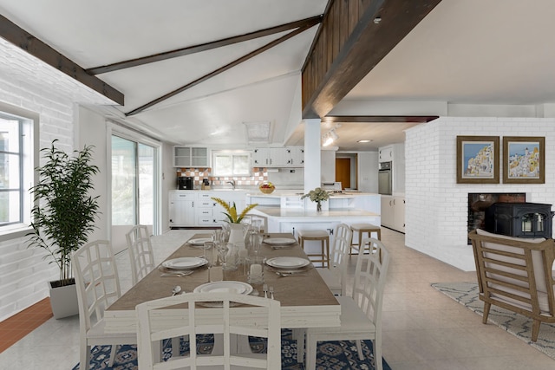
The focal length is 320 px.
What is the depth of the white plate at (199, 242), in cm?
271.3
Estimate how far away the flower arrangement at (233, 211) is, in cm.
233.2
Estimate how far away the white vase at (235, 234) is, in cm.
223.4
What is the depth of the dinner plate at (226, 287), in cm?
155.8
